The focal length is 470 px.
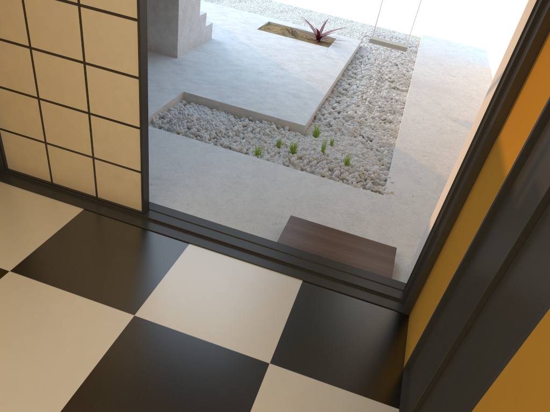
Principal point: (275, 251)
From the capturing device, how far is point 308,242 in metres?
2.88

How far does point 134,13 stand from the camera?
2092 millimetres

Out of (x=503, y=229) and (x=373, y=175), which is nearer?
(x=503, y=229)

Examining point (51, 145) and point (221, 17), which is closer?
point (51, 145)

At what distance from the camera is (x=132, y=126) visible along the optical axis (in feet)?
8.00

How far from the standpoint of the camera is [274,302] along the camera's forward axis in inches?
94.3

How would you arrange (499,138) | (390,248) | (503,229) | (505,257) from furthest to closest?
(390,248), (499,138), (503,229), (505,257)

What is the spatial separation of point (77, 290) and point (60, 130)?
3.09 ft

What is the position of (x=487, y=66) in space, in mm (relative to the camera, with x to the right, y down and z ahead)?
(3181, -2766, 7101)

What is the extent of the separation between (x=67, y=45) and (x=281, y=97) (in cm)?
269

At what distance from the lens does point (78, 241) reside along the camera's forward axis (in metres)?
2.51

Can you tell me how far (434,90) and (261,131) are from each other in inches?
110

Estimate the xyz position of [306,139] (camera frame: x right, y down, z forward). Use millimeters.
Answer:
(285, -990, 4224)

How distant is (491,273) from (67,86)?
217 cm

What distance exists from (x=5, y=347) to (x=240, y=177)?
2.03 m

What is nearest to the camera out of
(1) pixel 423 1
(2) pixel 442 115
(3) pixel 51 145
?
(3) pixel 51 145

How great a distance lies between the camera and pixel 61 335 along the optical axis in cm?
204

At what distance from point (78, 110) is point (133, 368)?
1.39 meters

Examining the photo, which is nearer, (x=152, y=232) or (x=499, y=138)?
(x=499, y=138)

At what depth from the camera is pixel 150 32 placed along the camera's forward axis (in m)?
5.02

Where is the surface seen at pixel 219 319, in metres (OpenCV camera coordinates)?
(-0.26, 0.33, 2.25)

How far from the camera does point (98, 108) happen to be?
95.8 inches

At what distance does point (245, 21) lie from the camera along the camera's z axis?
21.8 feet
